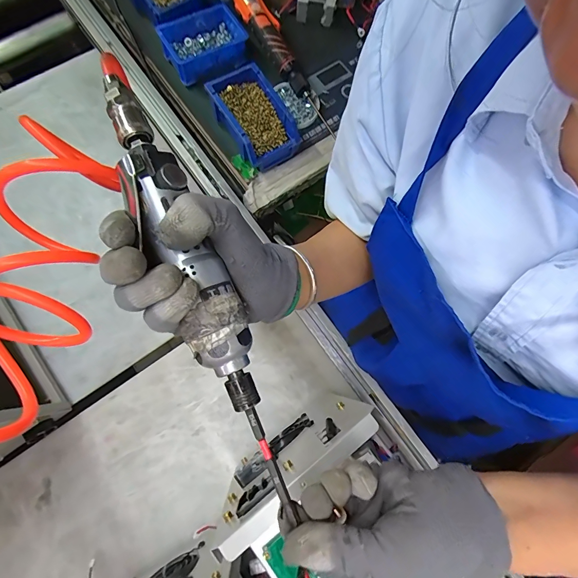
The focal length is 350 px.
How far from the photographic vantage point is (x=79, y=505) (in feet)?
1.698

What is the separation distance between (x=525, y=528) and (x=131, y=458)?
51.4cm

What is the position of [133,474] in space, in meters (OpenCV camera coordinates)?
(-0.235, 0.281, 0.533)

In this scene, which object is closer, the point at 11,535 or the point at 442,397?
the point at 442,397

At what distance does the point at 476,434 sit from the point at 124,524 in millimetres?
506

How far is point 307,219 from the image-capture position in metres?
1.047

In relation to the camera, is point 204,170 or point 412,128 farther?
point 204,170

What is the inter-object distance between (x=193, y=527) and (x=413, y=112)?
589 millimetres

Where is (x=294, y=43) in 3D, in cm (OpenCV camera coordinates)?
(1.1, -51.7, 74.1)

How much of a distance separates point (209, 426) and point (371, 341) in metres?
0.295

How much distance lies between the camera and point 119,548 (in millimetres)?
503

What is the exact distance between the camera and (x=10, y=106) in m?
0.676

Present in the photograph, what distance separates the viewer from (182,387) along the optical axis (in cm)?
57.0

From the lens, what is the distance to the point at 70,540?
0.512 m

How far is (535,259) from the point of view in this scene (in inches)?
7.64

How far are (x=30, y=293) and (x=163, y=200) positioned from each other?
0.098m

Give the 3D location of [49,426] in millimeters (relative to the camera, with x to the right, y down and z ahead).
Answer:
(-341, 196, 501)

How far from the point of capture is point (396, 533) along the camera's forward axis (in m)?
0.212

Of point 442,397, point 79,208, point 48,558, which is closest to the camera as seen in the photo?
point 442,397

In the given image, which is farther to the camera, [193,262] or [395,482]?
[395,482]

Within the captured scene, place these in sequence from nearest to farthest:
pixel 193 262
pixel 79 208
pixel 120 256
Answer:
pixel 120 256 < pixel 193 262 < pixel 79 208

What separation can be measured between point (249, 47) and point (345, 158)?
490 millimetres

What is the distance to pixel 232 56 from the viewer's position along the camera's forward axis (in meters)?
0.666
